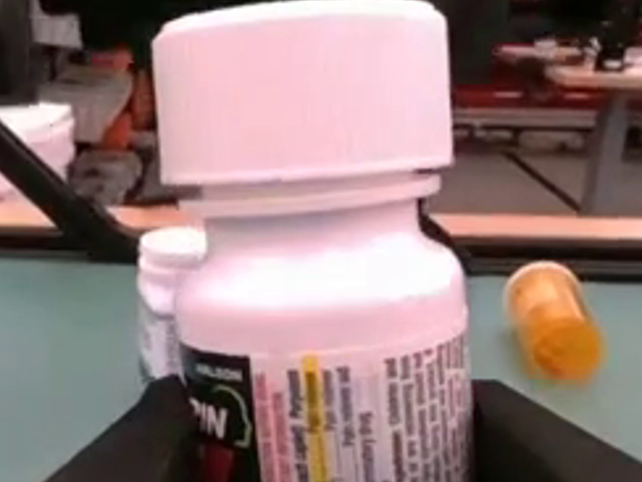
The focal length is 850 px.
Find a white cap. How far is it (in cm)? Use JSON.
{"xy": [306, 80], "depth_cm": 8.6}
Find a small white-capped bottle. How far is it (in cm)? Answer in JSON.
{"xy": [172, 246], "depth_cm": 40.0}
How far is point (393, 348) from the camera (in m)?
0.088
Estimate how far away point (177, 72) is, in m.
0.091
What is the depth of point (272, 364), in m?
0.088
